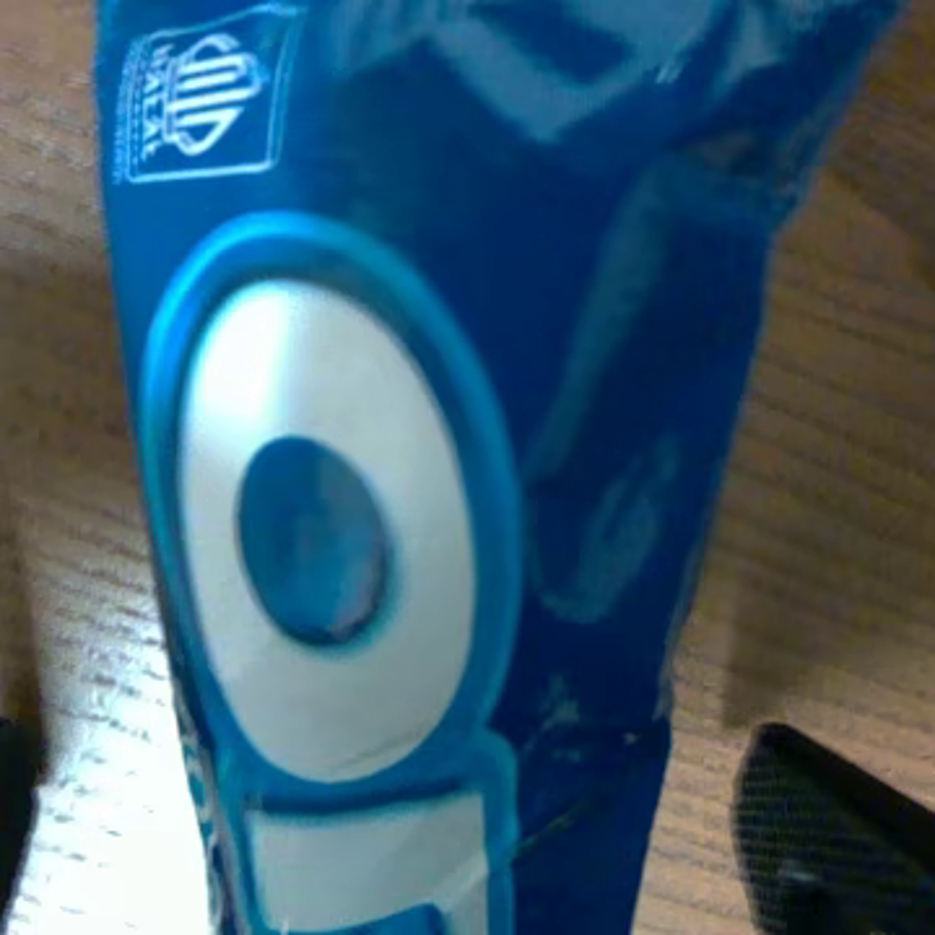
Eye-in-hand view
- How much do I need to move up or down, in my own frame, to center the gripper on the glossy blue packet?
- Looking through the wrist camera, the vertical separation between the gripper's forward line and the glossy blue packet is 0.066 m up.
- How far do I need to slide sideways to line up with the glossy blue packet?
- Measured left/right from the fingertips, the glossy blue packet sits 0.005 m to the right.
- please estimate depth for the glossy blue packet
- The z-distance from the camera to the glossy blue packet is 0.045 m.
